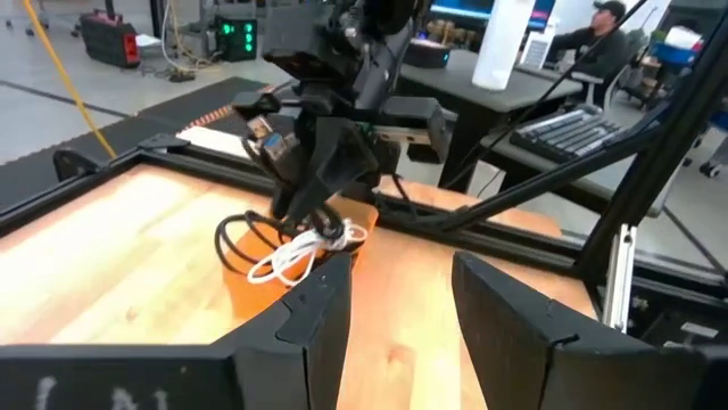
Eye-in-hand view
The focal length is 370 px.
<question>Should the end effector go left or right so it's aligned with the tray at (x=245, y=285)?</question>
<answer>left</answer>
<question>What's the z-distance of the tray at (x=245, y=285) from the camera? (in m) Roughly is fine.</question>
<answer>0.35 m</answer>
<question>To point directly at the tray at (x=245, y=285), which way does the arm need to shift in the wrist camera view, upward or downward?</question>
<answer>down</answer>
